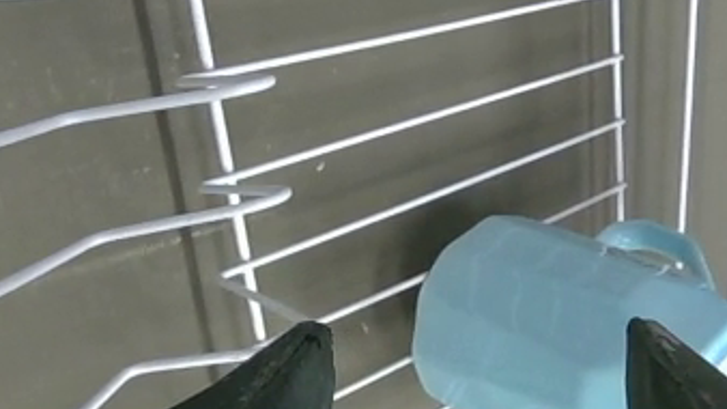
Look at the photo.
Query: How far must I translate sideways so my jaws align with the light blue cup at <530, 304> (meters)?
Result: right 0.018
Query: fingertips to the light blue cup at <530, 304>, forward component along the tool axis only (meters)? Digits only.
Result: 0.083
